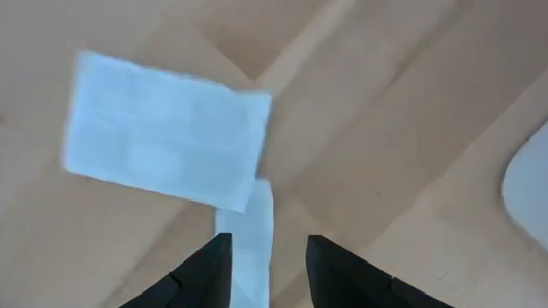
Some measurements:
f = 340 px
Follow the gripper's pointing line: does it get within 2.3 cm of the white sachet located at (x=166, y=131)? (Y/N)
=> N
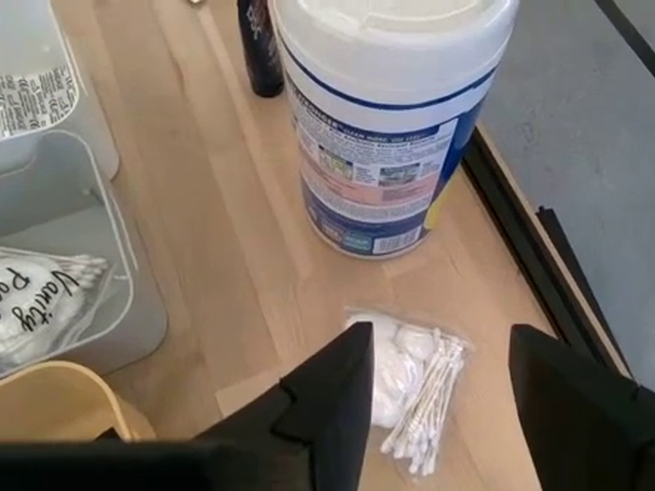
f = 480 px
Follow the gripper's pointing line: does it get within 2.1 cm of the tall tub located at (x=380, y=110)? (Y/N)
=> N
